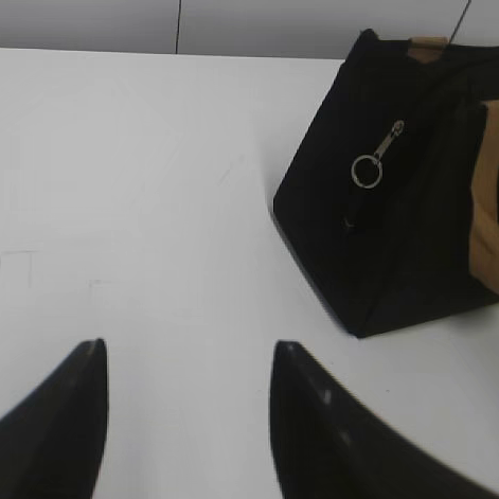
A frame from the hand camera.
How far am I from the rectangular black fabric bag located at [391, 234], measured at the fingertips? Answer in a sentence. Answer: The distance from the fingertips to the rectangular black fabric bag located at [391, 234] is 266 mm.
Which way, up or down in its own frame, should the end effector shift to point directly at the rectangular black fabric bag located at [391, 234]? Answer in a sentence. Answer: In gripper coordinates, pointing straight at the rectangular black fabric bag located at [391, 234] requires the gripper to move down.
